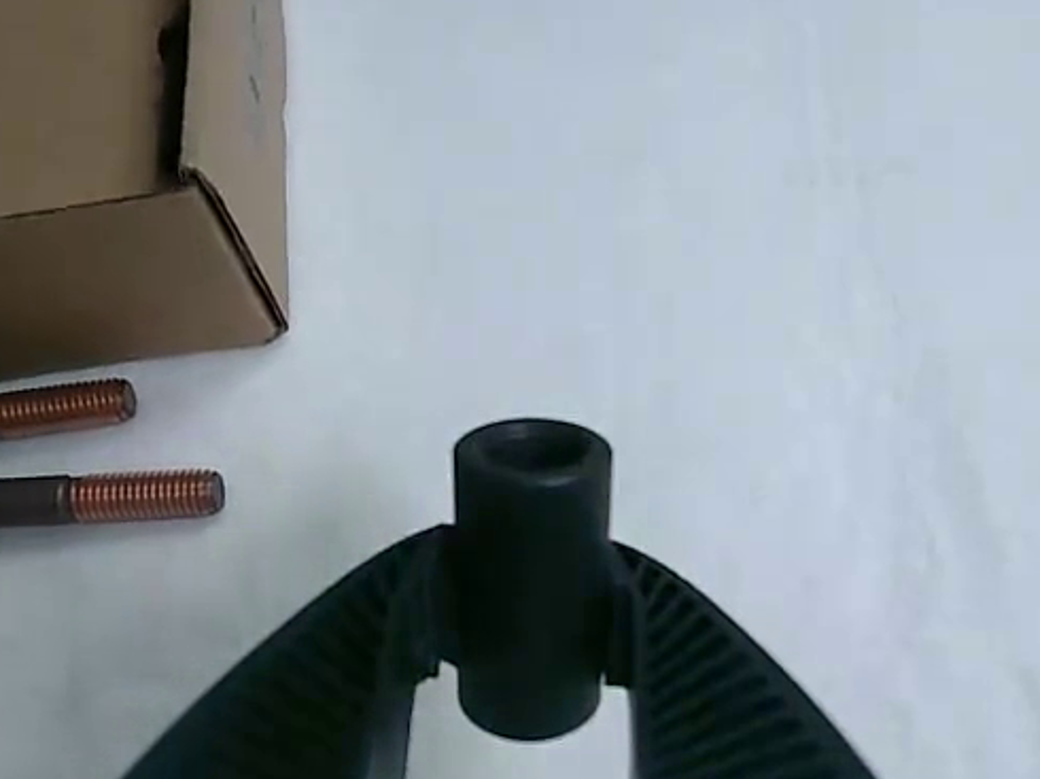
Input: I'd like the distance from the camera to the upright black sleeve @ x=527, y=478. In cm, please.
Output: 11.0 centimeters.
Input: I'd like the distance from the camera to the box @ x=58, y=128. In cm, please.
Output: 23.1 centimeters.
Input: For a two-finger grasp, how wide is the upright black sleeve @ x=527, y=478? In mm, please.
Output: About 22 millimeters.
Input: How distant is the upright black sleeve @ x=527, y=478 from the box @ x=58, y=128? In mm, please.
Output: roughly 183 millimeters
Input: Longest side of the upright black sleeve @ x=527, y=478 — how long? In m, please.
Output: close to 0.041 meters
